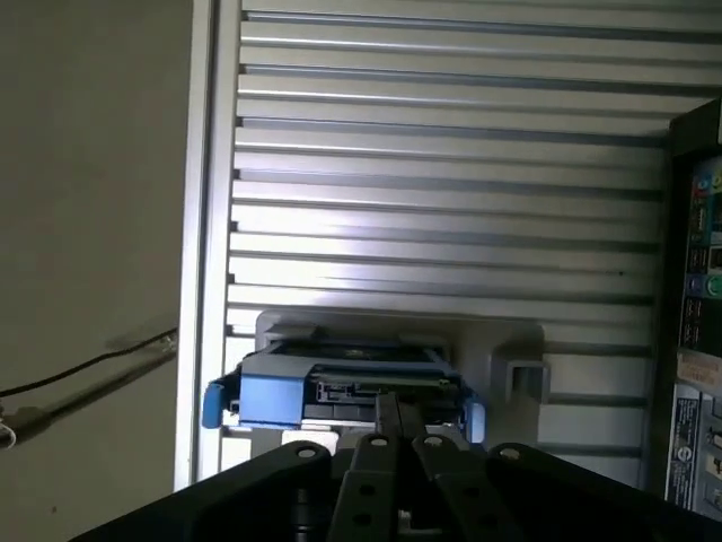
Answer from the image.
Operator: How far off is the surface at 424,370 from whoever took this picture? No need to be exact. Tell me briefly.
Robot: Relative to the camera, the surface at 424,370 sits at a depth of 22cm.
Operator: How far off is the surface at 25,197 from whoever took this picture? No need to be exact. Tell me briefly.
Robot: Relative to the camera, the surface at 25,197 sits at a depth of 119cm.
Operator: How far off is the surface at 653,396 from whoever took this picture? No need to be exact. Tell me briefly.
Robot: Relative to the camera, the surface at 653,396 sits at a depth of 34cm.
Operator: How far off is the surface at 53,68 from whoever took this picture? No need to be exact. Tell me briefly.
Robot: Relative to the camera, the surface at 53,68 sits at a depth of 118cm.
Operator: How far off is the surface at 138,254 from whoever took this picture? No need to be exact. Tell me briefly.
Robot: Relative to the camera, the surface at 138,254 sits at a depth of 116cm.
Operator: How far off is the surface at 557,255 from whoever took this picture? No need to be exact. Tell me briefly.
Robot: Relative to the camera, the surface at 557,255 sits at a depth of 34cm.
